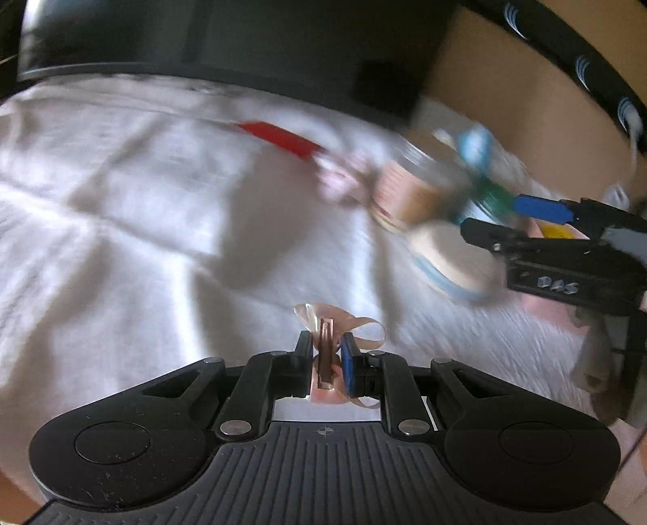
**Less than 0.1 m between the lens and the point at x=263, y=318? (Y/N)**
N

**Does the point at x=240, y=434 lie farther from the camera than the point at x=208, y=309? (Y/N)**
N

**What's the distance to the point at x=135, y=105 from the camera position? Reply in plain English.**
The depth is 0.295 m.

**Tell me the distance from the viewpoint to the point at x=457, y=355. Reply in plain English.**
0.243 m, roughly.

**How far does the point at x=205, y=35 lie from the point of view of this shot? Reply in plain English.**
0.278 m from the camera.

